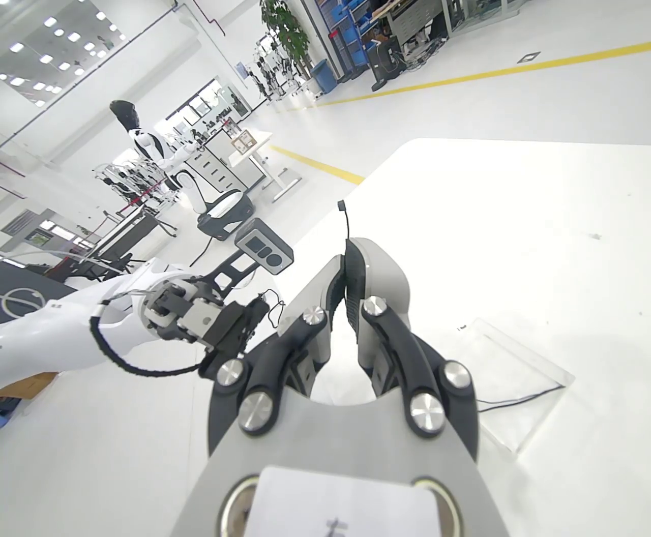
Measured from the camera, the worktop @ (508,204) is 39.2 cm away.
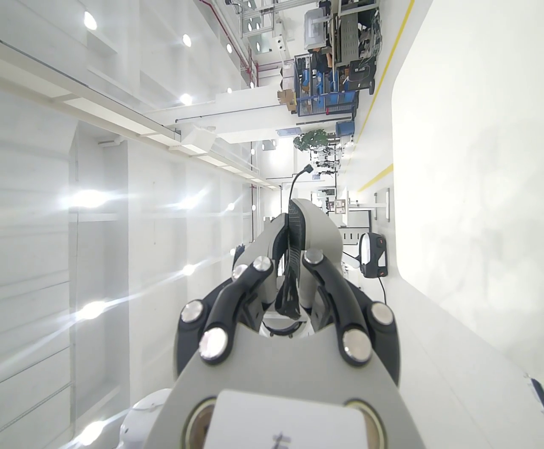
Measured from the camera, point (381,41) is 306.4 cm away.
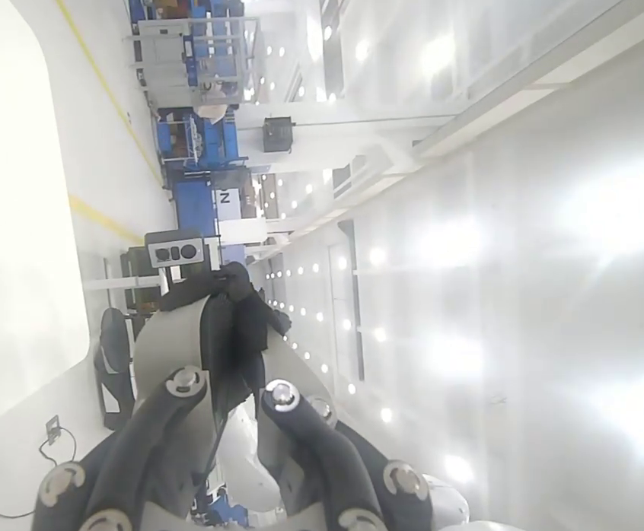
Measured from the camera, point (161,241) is 35.0 cm away.
